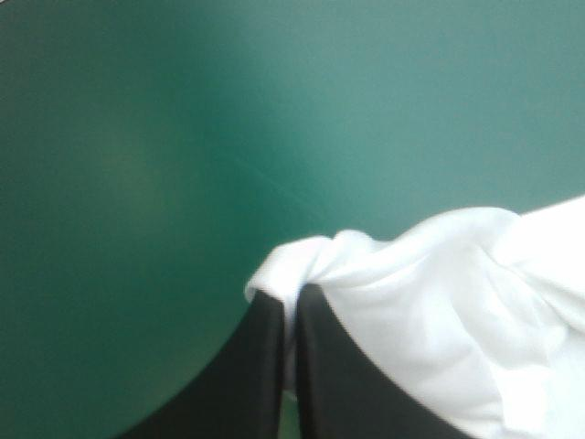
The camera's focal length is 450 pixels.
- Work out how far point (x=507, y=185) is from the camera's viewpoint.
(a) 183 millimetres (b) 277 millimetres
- b
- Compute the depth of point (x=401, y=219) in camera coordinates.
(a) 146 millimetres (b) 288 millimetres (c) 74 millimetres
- b
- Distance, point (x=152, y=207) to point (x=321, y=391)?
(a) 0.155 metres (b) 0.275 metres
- b
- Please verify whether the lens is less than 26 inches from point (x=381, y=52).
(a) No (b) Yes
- b
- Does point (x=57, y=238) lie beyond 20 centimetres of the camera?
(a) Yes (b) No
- a
